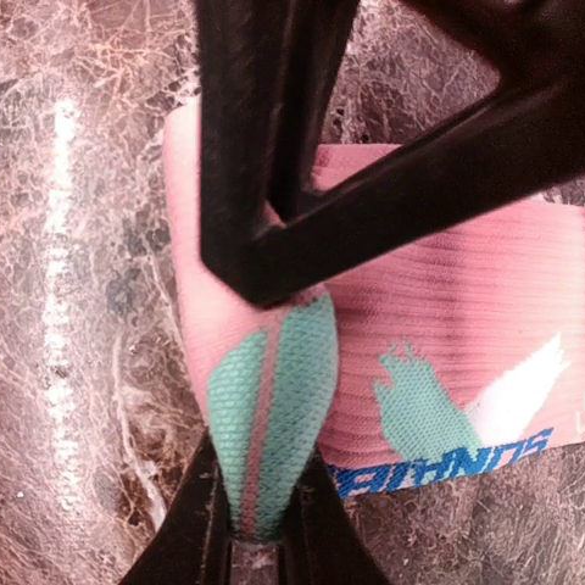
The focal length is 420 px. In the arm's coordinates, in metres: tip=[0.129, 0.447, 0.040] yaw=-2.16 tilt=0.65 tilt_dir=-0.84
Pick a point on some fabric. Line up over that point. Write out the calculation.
Fabric: at (485, 346)
Spot straight below the gripper: (253, 442)
Error right in the picture: about 0.062 m
Error up in the picture: about 0.016 m
Picture right, in the arm's axes = (cos(yaw), sin(yaw)) = (cos(-2.16), sin(-2.16)) = (-0.556, -0.831)
Picture up, in the arm's axes = (-sin(yaw), cos(yaw)) = (0.831, -0.556)
Move = error right * picture right + error up * picture up = 0.062 * (-0.556, -0.831) + 0.016 * (0.831, -0.556) = (-0.021, -0.060) m
Goal = tip + move = (0.129, 0.447) + (-0.021, -0.060) = (0.108, 0.387) m
Distance to move = sqrt((-0.021)^2 + (-0.060)^2) = 0.064 m
Lined up to begin with (within 0.02 m)? 0.064 >= 0.02, so no
